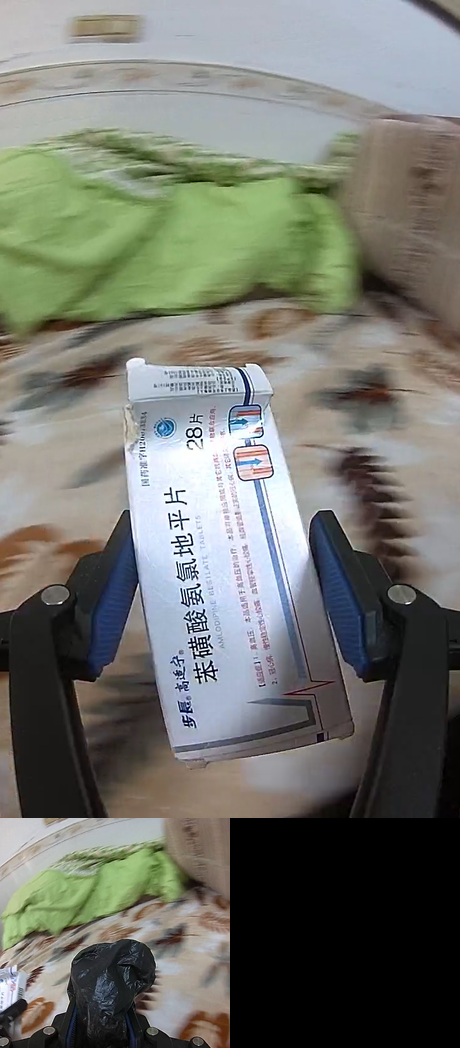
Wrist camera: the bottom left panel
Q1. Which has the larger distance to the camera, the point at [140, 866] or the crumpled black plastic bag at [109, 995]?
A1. That's the point at [140, 866].

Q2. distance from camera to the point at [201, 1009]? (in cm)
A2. I'd estimate 20.6 cm.

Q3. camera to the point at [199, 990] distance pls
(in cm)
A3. The point at [199, 990] sits about 23.8 cm away.

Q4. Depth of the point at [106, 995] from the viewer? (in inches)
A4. 3.2 in from the camera.

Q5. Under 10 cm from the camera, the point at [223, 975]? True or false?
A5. False.

